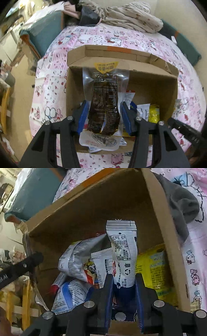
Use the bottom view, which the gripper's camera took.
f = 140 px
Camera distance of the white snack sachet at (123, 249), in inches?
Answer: About 4.1 in.
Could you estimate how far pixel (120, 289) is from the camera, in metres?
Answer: About 0.106 m.
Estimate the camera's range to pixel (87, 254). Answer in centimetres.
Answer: About 23.5 cm.
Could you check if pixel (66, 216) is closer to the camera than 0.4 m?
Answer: Yes.
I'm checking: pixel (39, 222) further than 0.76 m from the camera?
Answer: No.
